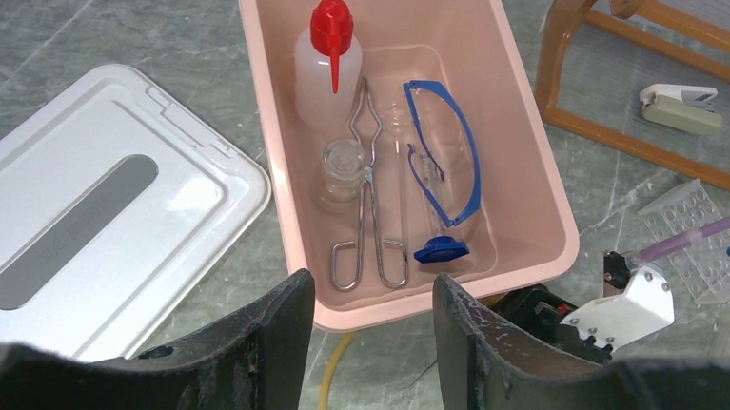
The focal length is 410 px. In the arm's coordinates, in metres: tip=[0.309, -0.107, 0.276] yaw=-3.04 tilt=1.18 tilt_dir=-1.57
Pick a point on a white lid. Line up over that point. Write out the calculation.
White lid: at (103, 209)
Spot straight below the gripper: (337, 308)
Offset right in the image ≈ -0.204 m
Offset up in the image ≈ 0.094 m
Image right, in the arm's axes = (cos(yaw), sin(yaw)) = (cos(-3.04), sin(-3.04)) = (-0.995, -0.101)
Image up, in the arm's axes = (-sin(yaw), cos(yaw)) = (0.101, -0.995)
Move = offset right × image right + offset up × image up = -0.204 × (-0.995, -0.101) + 0.094 × (0.101, -0.995) = (0.212, -0.073) m
Target = tip + move = (0.309, -0.107) + (0.212, -0.073) = (0.521, -0.180) m
Length of the move = √(0.212² + (-0.073)²) = 0.224 m
Lined up already (within 0.02 m)? 0.224 ≥ 0.02, so no
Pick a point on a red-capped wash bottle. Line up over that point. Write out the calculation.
Red-capped wash bottle: at (322, 67)
Spot straight below the gripper: (337, 308)
Offset right in the image ≈ -0.019 m
Offset up in the image ≈ 0.201 m
Image right, in the arm's axes = (cos(yaw), sin(yaw)) = (cos(-3.04), sin(-3.04)) = (-0.995, -0.101)
Image up, in the arm's axes = (-sin(yaw), cos(yaw)) = (0.101, -0.995)
Move = offset right × image right + offset up × image up = -0.019 × (-0.995, -0.101) + 0.201 × (0.101, -0.995) = (0.039, -0.198) m
Target = tip + move = (0.309, -0.107) + (0.039, -0.198) = (0.348, -0.305) m
Length of the move = √(0.039² + (-0.198)²) = 0.202 m
Lined up already (within 0.02 m)? 0.202 ≥ 0.02, so no
